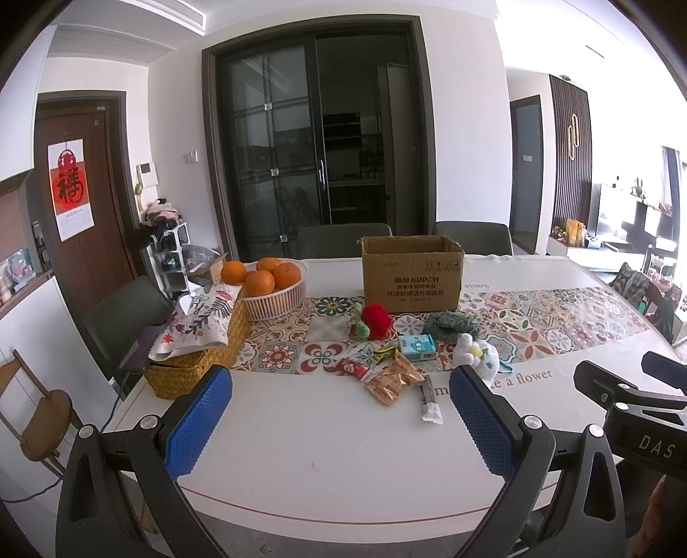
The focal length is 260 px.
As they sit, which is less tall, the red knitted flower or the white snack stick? the white snack stick
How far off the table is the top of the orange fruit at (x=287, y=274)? 11.5 cm
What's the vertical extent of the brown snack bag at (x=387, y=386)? 3.5 cm
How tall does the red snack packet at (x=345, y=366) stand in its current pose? 1.8 cm
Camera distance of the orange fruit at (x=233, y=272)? 69.6 cm
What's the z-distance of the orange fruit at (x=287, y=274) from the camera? 64.1 cm
